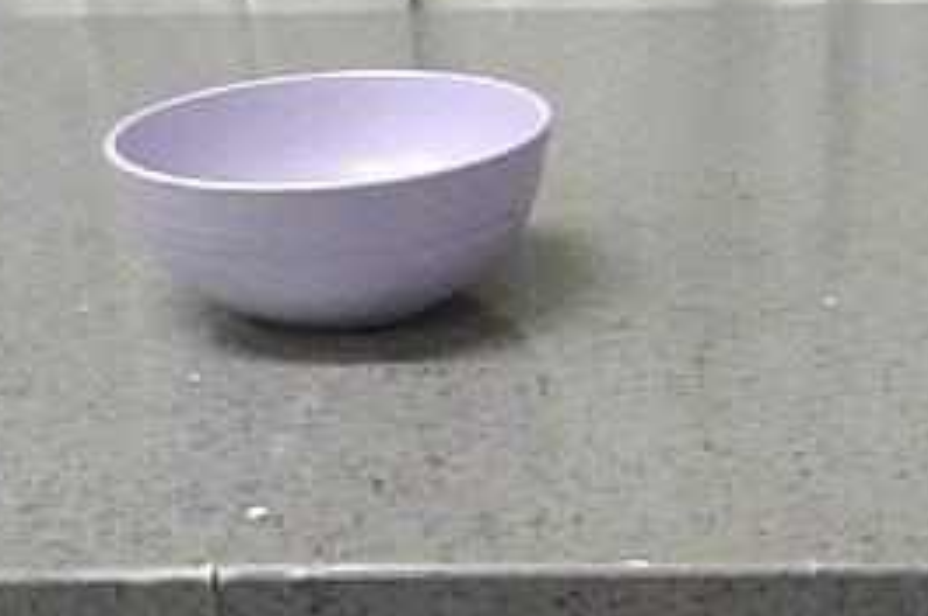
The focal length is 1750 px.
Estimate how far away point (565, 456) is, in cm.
44.7
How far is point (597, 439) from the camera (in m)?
0.456
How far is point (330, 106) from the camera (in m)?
0.589
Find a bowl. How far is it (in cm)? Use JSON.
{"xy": [344, 201], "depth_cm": 47.4}
